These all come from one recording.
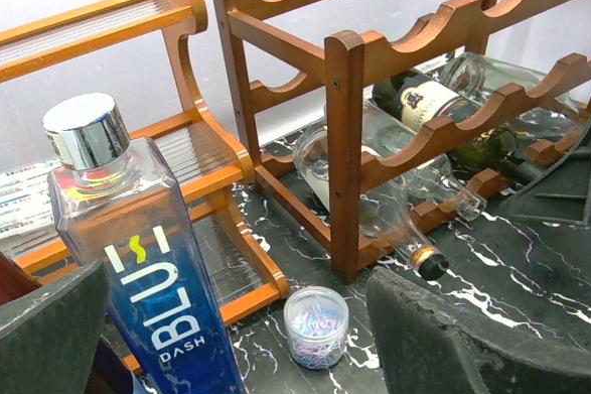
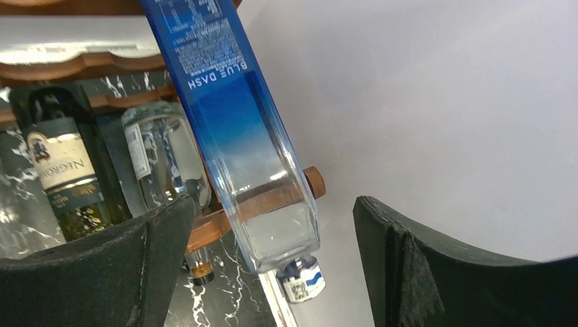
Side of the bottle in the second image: left.
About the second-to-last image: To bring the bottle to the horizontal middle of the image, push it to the right.
